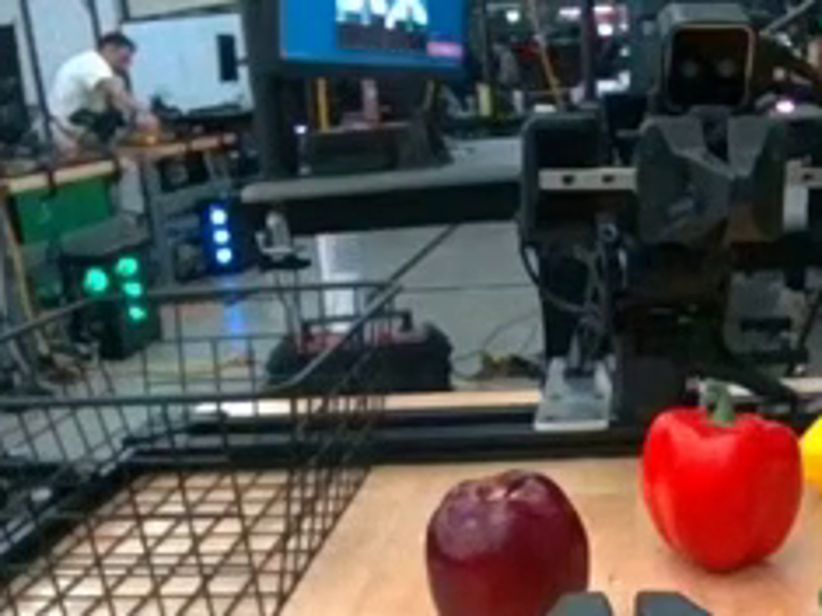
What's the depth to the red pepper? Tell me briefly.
I'd say 55 cm.
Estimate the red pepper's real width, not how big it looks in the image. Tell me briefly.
Probably around 8 cm.
